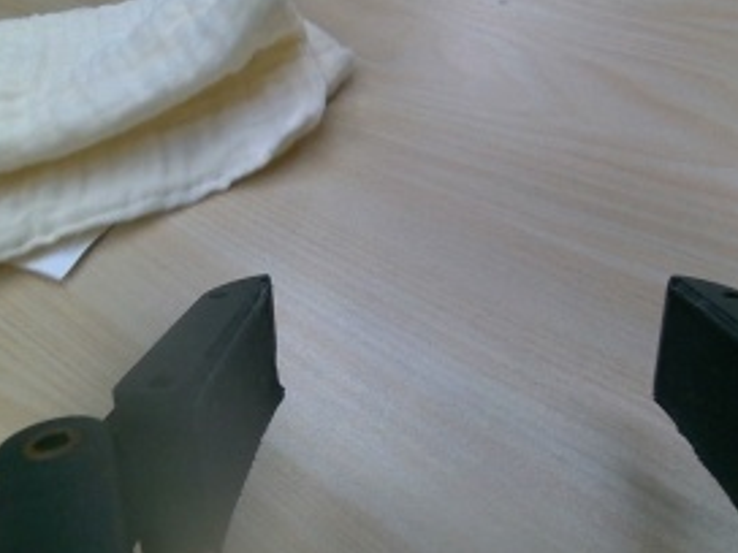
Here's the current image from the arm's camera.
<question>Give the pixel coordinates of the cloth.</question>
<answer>(88,115)</answer>
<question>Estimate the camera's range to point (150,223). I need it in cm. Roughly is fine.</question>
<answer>19 centimeters.</answer>
